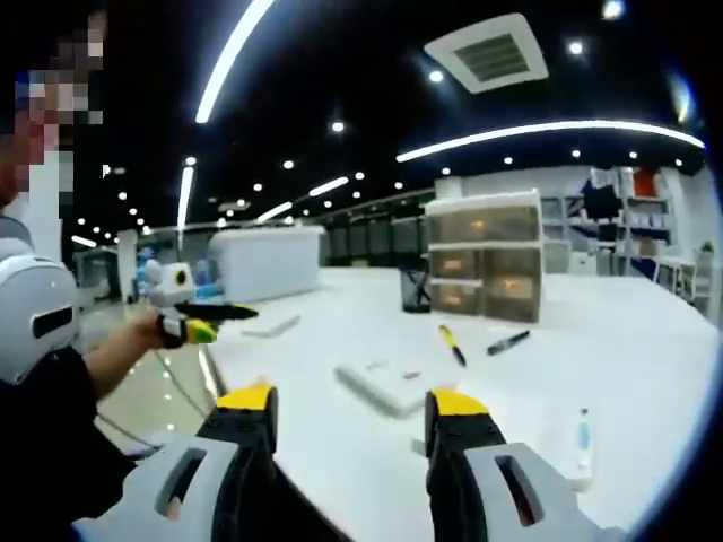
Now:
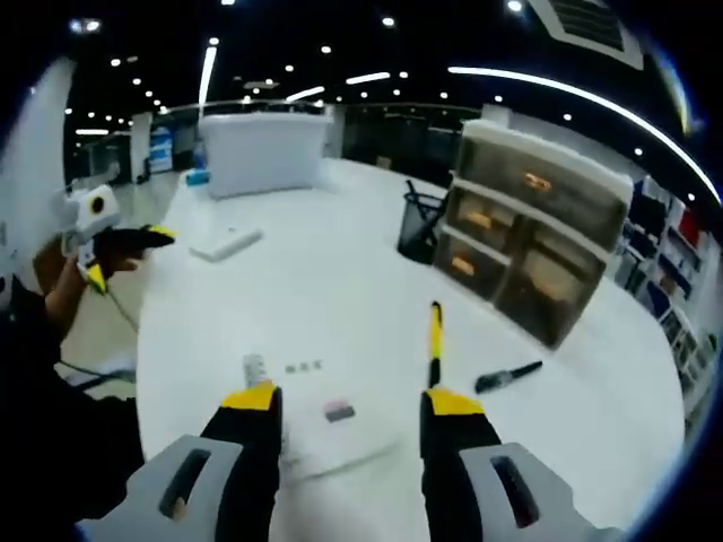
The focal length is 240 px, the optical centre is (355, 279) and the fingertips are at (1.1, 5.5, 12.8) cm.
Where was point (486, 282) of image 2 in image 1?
[471, 304]
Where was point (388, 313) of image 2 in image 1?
[413, 338]
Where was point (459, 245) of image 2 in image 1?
[446, 287]
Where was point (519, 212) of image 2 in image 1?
[476, 249]
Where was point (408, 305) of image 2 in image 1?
[423, 335]
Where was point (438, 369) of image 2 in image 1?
[459, 351]
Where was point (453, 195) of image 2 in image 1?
[432, 257]
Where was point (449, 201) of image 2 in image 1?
[430, 262]
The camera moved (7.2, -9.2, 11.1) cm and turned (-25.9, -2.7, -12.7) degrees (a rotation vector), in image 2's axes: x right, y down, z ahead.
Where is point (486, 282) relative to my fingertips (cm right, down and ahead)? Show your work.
Match in image 1: (471, 304)
Lens distortion: too large to triangulate
Estimated depth ≈ 28.0 cm
Right of the camera ≈ 17.1 cm
Down from the camera ≈ 0.4 cm
Offset = (right, down, depth) - fingertips = (17.1, 0.4, 28.0) - (1.1, 5.5, 12.8) = (16.0, -5.1, 15.2) cm
Would the fingertips close on that exact spot? no
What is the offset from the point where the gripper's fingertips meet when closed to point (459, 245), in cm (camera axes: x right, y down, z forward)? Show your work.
Match in image 1: (446, 287)
Lens distortion: too large to triangulate
Estimated depth ≈ 30.2 cm
Right of the camera ≈ 14.1 cm
Down from the camera ≈ -4.6 cm
Offset = (right, down, depth) - fingertips = (14.1, -4.6, 30.2) - (1.1, 5.5, 12.8) = (13.0, -10.1, 17.4) cm
Would the fingertips close on that exact spot? no
